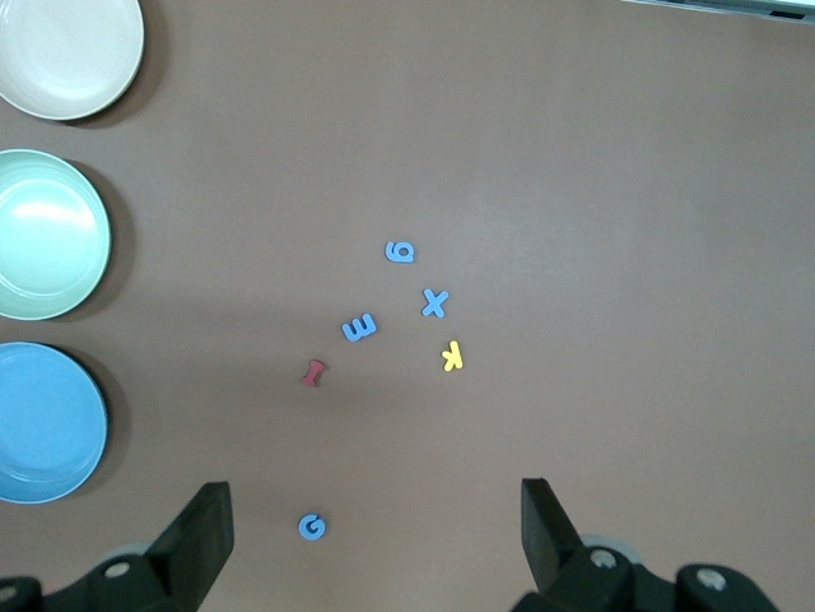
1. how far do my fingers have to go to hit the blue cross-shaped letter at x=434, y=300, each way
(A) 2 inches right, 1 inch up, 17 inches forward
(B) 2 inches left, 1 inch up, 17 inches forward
A
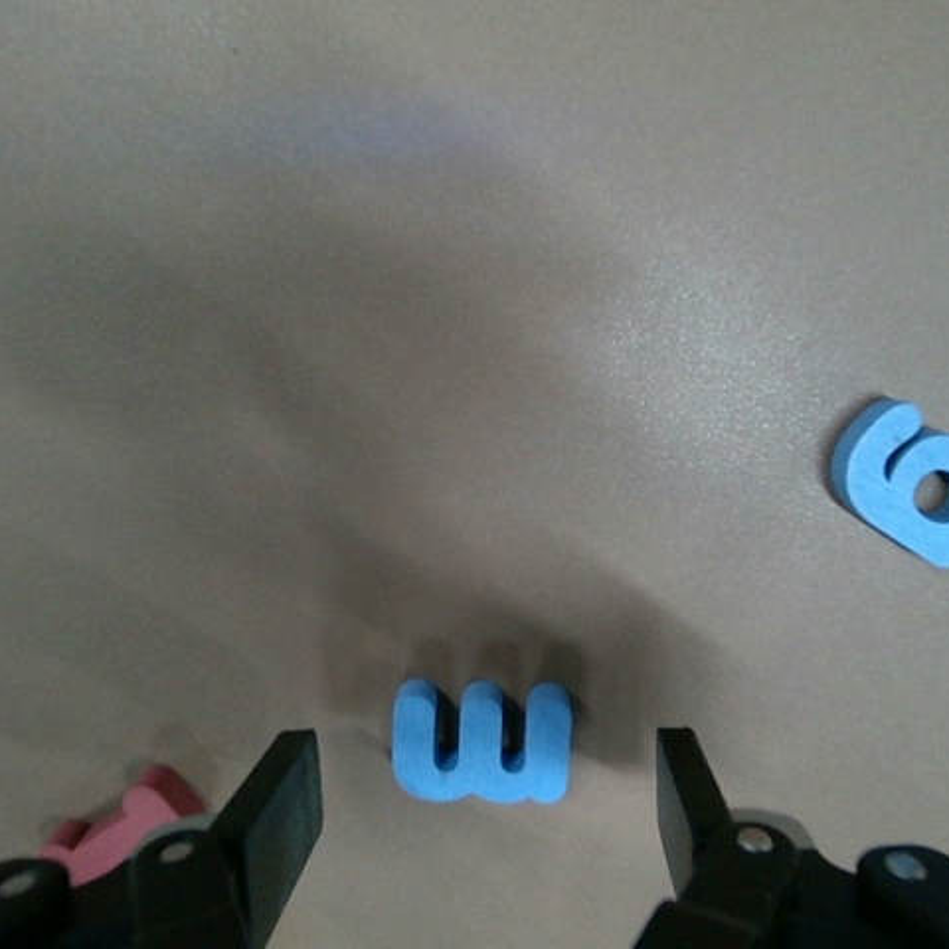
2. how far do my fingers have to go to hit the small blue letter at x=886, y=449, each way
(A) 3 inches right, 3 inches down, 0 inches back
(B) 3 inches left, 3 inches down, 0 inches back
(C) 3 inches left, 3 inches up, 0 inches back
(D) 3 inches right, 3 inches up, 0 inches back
D
